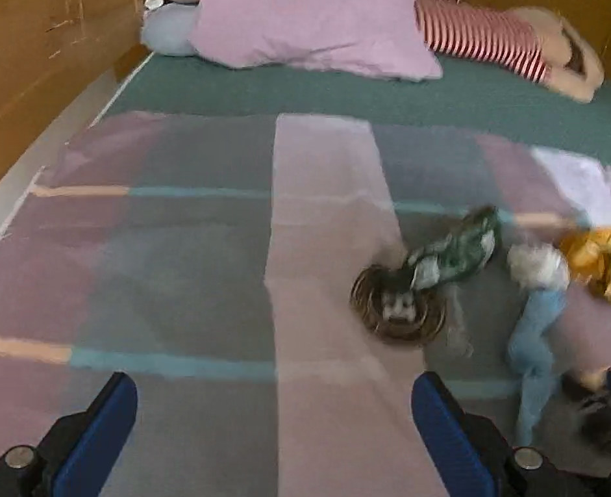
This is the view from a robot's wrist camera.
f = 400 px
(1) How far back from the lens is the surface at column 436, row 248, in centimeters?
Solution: 30.2 cm
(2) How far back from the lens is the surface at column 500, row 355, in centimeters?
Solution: 28.7 cm
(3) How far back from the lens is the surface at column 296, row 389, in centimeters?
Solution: 25.5 cm
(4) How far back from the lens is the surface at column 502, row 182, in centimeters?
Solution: 46.6 cm
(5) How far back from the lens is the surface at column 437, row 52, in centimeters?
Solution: 87.3 cm
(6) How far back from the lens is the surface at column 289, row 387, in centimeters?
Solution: 25.5 cm
